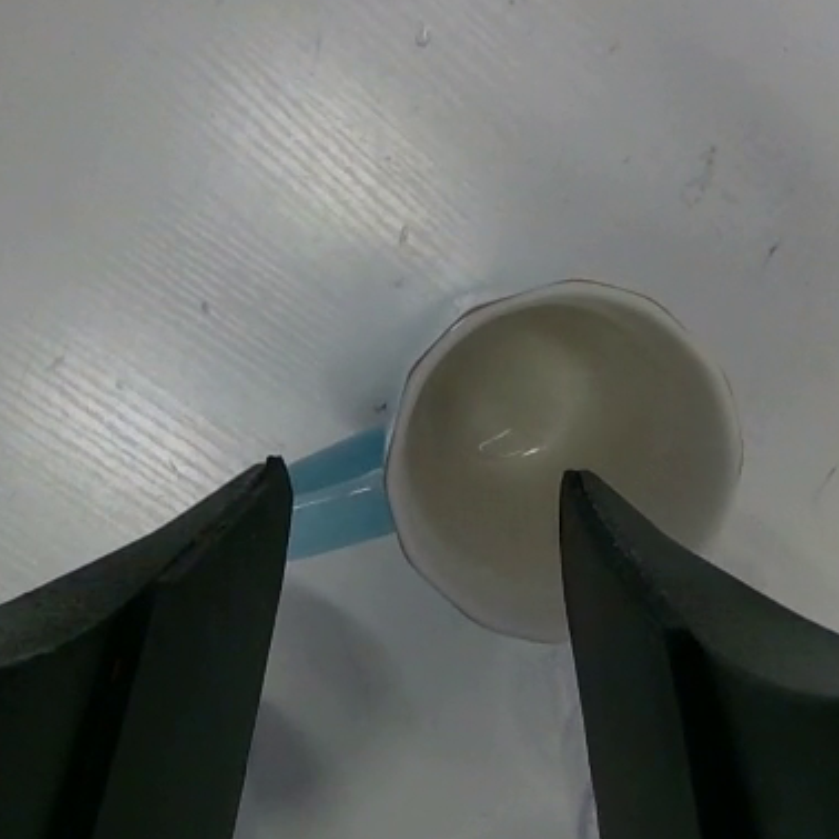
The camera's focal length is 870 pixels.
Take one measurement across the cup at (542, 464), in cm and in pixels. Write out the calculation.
Real size ≈ 8.1 cm
Opposite edges: (420, 573), (690, 335)
Size in pixels = √((690 − 420)² + (573 − 335)²) = 360 px
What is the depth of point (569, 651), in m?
0.32
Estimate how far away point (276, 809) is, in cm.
32.0
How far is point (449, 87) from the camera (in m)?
0.29
